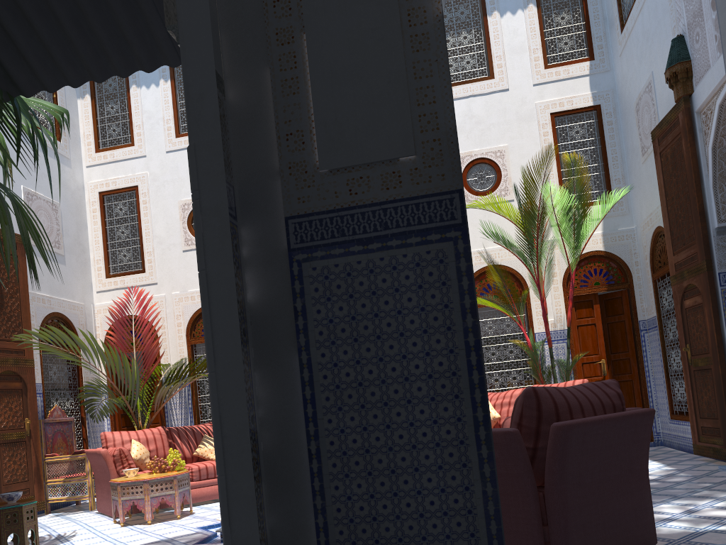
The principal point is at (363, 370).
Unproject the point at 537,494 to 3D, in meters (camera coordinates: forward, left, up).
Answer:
(2.12, -0.59, -0.42)

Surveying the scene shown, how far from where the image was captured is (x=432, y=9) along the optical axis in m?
1.62

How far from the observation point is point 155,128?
6.80 metres

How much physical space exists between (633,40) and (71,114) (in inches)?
225

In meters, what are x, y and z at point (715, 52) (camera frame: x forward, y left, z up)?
(3.82, -2.17, 1.96)

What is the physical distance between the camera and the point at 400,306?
1.60m

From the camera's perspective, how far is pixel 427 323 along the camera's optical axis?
159 cm

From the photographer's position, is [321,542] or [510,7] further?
[510,7]

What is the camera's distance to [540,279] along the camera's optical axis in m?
5.21

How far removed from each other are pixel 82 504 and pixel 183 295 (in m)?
2.34

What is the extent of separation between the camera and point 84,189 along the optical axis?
22.6 feet

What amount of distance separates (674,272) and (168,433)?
14.4 feet

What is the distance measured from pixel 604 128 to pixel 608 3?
1.17 metres

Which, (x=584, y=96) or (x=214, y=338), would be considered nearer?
(x=214, y=338)

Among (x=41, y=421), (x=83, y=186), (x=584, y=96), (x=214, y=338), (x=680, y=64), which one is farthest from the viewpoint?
(x=83, y=186)

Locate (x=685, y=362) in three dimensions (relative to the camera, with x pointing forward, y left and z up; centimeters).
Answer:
(463, -240, 6)

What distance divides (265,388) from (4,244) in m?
1.39

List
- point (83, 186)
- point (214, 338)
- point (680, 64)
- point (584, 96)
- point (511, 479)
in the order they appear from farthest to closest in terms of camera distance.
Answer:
1. point (83, 186)
2. point (584, 96)
3. point (680, 64)
4. point (511, 479)
5. point (214, 338)

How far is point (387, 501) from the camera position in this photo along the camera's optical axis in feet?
5.21

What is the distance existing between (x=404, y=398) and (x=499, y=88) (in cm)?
555

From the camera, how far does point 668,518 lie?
291 cm

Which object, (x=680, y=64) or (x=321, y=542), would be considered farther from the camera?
(x=680, y=64)

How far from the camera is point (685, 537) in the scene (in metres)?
2.57
